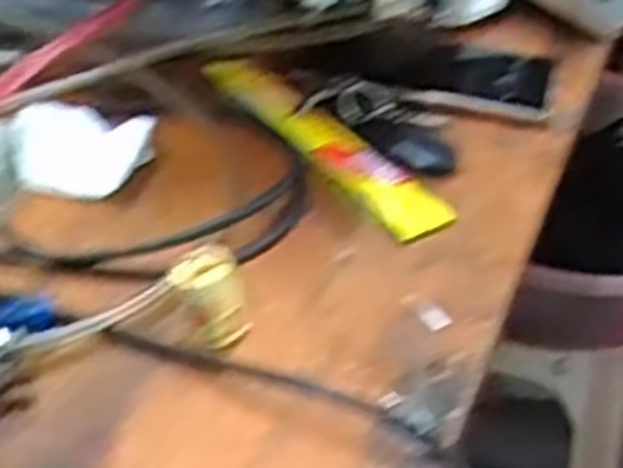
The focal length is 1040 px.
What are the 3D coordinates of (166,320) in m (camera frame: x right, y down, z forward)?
(-0.066, 0.039, 0.474)

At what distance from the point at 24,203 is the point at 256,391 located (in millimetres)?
179

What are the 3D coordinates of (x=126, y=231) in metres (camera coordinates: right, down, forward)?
(-0.096, -0.001, 0.540)

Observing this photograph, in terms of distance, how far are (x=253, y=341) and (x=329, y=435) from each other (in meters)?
0.062

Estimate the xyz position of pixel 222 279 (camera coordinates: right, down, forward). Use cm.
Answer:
(-3.9, 2.0, 45.3)

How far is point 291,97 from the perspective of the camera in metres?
0.621

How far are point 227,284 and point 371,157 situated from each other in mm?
155

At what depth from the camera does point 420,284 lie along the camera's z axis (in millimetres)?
513

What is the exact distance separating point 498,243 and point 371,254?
0.219 ft

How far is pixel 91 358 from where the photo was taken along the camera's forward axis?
0.455 metres

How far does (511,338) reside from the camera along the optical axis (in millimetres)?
924

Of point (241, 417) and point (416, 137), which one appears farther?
point (416, 137)

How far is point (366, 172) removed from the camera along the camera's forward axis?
568mm

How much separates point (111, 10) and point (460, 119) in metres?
0.220

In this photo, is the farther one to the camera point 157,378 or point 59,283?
point 59,283

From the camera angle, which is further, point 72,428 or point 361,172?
point 361,172

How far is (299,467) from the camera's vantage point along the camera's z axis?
0.412 m

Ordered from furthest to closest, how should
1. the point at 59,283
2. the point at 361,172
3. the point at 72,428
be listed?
1. the point at 361,172
2. the point at 59,283
3. the point at 72,428

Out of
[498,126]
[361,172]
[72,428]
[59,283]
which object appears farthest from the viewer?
[498,126]

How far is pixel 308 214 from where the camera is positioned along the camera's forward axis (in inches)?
21.70

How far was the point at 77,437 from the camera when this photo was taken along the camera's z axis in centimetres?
41.9

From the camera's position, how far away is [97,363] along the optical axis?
45.4 centimetres

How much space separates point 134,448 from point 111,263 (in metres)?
0.121
